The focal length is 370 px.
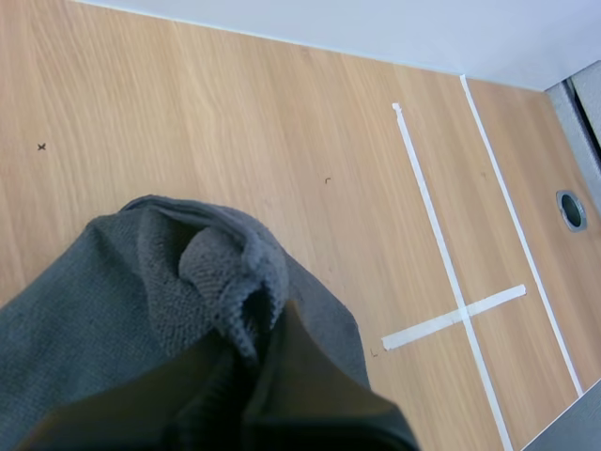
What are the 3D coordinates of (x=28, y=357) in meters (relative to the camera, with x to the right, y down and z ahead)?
(-0.144, 0.070, 0.187)

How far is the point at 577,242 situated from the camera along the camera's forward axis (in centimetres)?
56.0

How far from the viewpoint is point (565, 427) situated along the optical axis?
0.41 metres

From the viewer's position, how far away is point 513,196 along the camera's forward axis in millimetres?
501

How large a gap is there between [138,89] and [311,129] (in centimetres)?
15.1

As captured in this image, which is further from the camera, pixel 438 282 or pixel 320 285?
pixel 438 282

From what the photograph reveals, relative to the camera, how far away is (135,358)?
20.7 cm

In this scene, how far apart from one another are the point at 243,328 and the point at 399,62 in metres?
0.44

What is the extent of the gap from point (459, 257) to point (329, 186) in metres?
0.18

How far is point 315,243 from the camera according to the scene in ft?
1.02

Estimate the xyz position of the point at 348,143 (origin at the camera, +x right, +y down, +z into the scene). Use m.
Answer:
(0.042, -0.080, 0.366)

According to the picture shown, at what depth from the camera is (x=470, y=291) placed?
396 mm

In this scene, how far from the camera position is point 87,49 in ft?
0.84

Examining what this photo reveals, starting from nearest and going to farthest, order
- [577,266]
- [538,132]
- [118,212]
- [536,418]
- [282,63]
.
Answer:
[118,212] < [282,63] < [536,418] < [577,266] < [538,132]

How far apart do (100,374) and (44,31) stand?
8.98 inches

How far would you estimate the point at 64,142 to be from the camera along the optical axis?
23.3 centimetres

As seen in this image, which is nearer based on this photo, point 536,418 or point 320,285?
point 320,285

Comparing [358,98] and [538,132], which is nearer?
[358,98]

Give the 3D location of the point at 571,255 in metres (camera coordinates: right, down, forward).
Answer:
(0.394, 0.048, 0.537)

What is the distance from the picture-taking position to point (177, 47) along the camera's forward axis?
11.65 inches

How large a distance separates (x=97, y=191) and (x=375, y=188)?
0.24 metres

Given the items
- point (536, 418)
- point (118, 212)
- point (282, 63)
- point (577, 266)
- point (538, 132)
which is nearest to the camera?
point (118, 212)

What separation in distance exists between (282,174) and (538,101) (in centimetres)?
57.2
